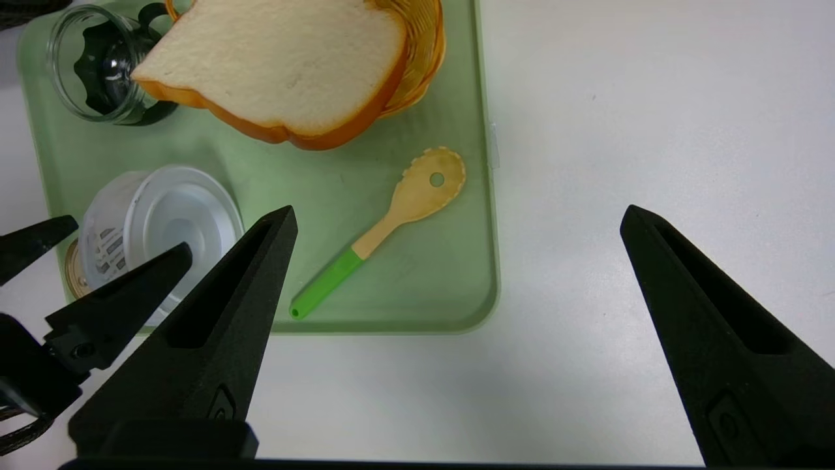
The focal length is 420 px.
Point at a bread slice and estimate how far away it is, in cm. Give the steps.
Location: (291, 64)
Edge pixels: (132, 74), (402, 74)
Apparent span = 402 - 132 = 270 px
Actual span ≈ 15.0 cm
Distance = focal length · actual span / apparent span = 420 · 15.0 / 270 = 23.3 cm
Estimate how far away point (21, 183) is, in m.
0.383
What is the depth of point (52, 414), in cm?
17.3
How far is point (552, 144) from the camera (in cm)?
27.2
